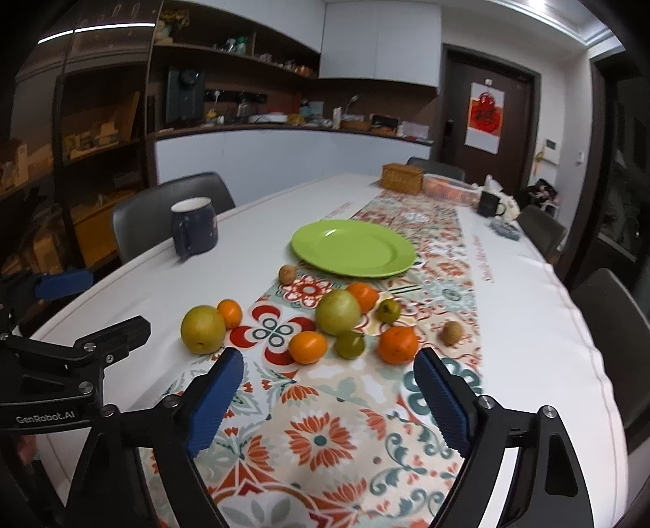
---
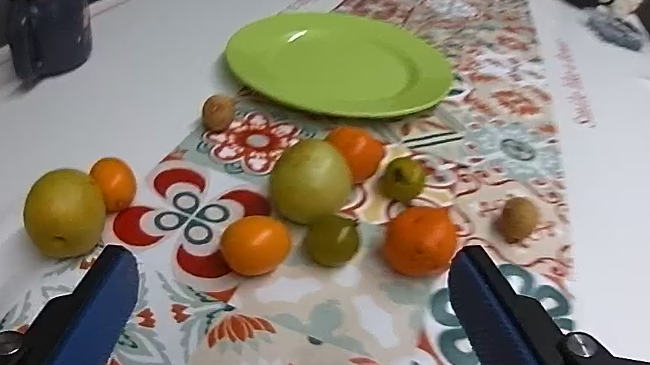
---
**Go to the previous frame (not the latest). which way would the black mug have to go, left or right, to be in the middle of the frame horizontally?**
right

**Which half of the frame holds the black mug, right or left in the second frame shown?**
left

